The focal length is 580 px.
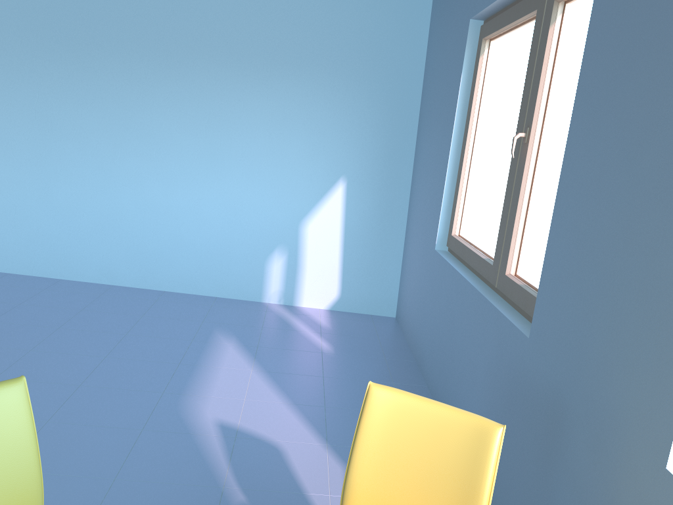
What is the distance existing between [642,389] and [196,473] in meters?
1.58

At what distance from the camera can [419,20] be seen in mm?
4252

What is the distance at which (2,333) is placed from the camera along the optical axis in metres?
3.25

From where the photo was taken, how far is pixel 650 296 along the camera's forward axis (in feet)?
4.25

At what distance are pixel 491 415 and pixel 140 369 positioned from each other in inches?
70.1

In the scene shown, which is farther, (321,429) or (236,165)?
(236,165)

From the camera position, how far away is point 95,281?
4364 mm

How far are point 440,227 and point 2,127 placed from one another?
3.17 meters

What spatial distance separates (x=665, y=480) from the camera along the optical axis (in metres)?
1.18

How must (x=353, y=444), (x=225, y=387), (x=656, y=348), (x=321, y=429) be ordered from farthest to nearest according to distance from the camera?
(x=225, y=387) > (x=321, y=429) > (x=353, y=444) > (x=656, y=348)

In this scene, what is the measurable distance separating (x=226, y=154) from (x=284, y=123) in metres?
0.47

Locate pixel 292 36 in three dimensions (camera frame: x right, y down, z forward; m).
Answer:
(-0.32, -1.56, 4.21)

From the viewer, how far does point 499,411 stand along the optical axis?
2.12 metres

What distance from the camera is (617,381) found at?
4.55 feet

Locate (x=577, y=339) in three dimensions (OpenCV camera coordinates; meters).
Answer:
(0.66, 0.24, 1.60)

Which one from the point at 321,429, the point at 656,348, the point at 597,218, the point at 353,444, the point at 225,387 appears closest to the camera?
the point at 656,348

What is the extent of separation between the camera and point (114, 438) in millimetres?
2347

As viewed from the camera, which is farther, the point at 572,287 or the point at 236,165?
the point at 236,165

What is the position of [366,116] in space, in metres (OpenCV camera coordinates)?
(0.22, -1.00, 4.28)

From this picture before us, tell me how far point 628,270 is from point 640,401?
1.00 ft

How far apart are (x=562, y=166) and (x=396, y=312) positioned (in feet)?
8.80

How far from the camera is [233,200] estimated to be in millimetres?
4266
